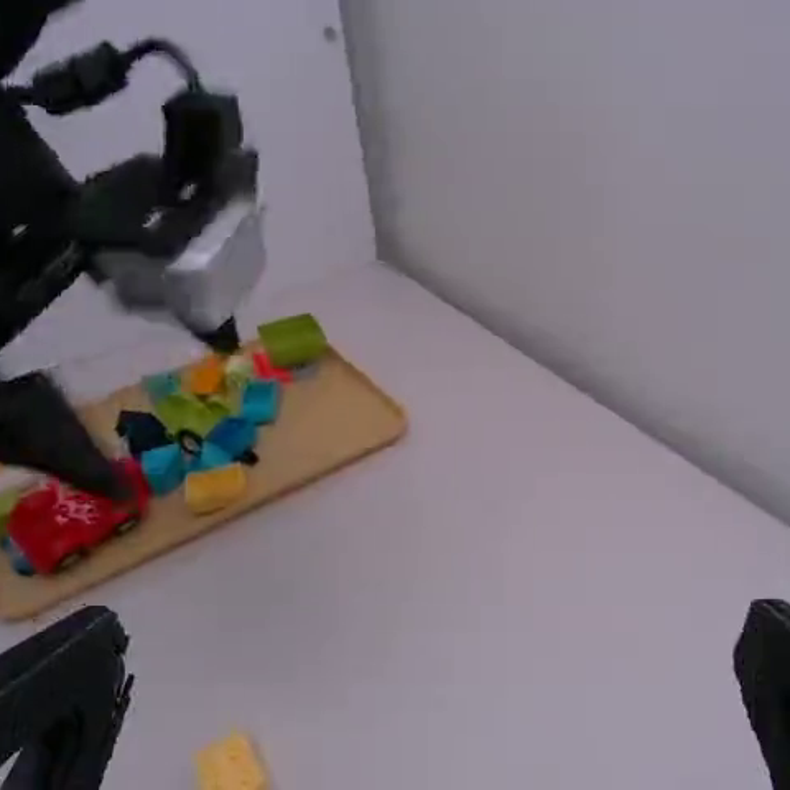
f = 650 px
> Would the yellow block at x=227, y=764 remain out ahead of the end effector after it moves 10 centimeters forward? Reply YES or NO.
YES
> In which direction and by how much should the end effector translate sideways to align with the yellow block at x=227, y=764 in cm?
left 12.0
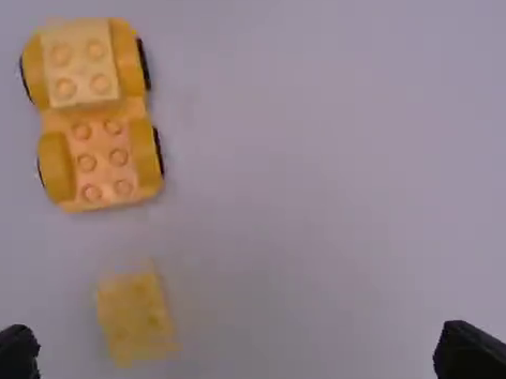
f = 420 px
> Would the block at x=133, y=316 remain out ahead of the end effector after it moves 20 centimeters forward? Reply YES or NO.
NO
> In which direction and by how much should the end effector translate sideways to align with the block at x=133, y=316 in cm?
left 5.2
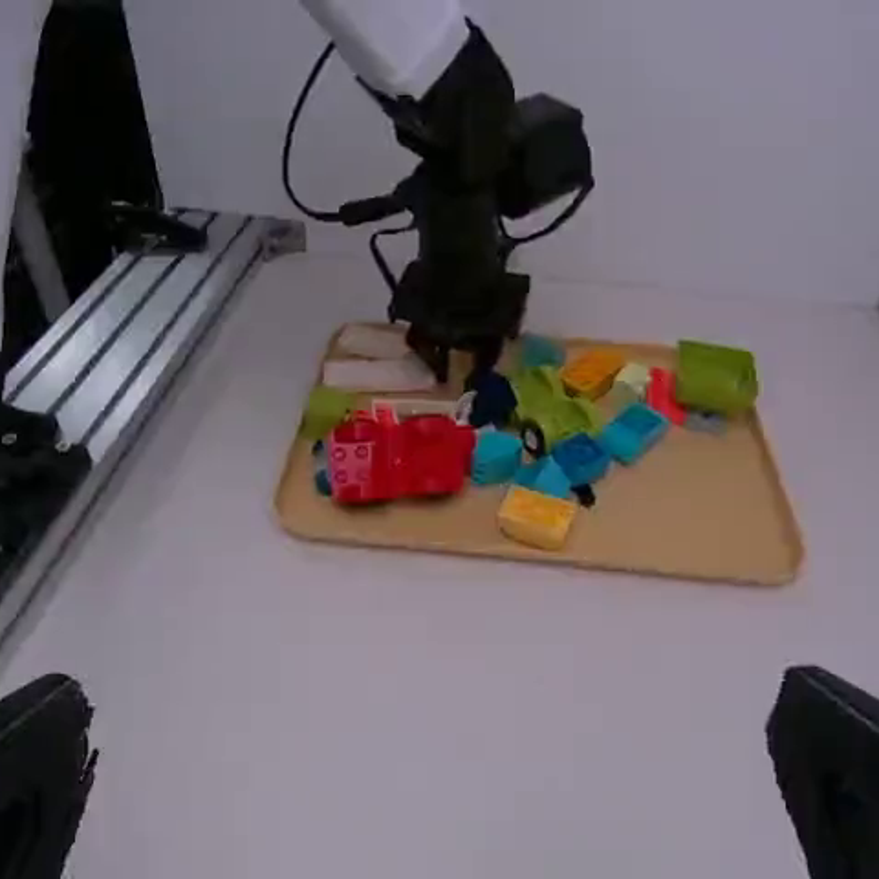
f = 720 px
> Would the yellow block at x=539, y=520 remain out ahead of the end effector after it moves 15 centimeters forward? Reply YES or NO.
YES
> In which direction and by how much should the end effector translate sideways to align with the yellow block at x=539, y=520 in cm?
right 7.4
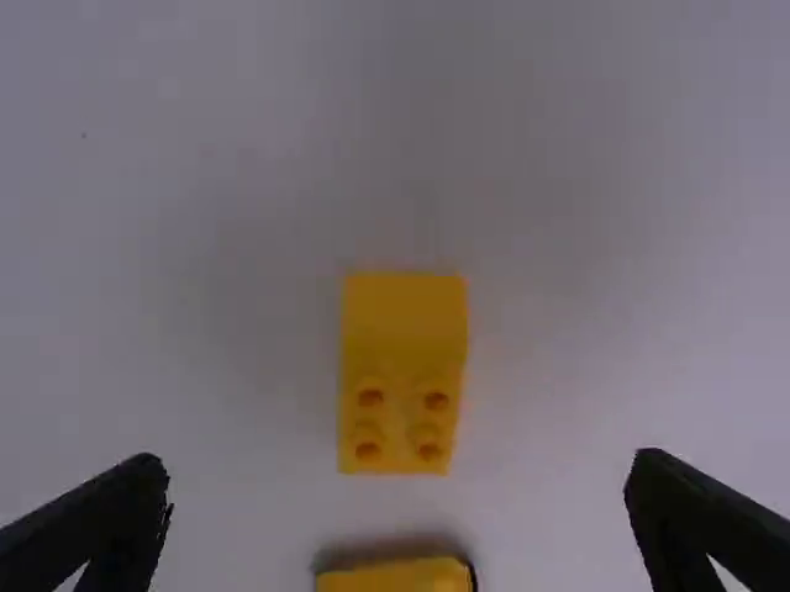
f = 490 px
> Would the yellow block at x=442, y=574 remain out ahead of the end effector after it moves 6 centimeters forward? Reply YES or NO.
NO
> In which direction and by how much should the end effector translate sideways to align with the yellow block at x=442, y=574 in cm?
right 1.4
